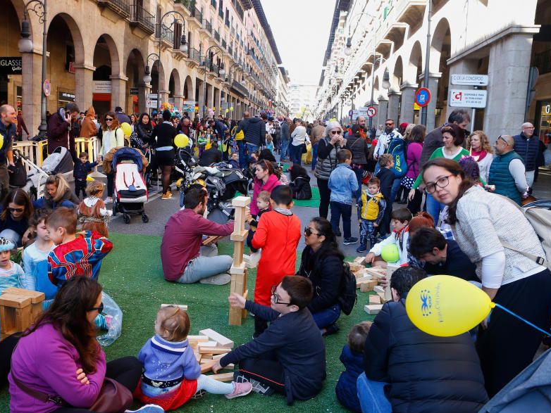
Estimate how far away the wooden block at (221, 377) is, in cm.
393.6
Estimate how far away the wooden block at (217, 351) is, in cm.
428.9
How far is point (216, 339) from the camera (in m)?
4.516
